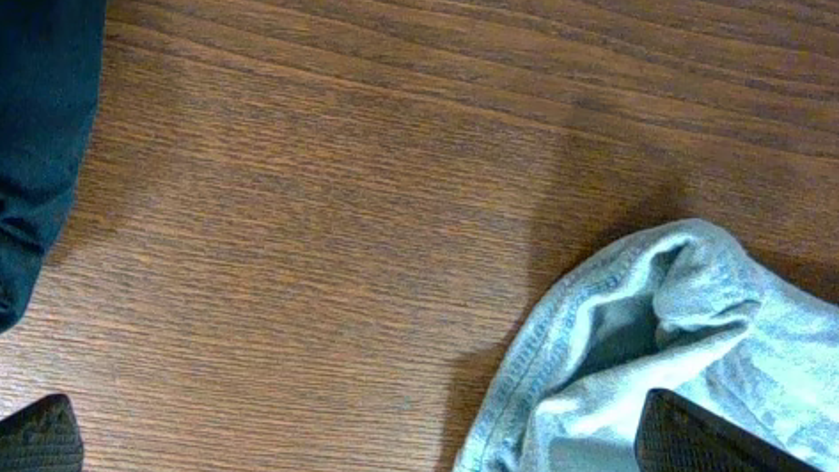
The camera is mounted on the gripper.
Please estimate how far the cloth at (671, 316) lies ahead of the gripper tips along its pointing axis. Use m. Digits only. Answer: 0.052
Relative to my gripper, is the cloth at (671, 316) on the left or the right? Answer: right
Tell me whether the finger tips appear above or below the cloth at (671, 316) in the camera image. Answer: below
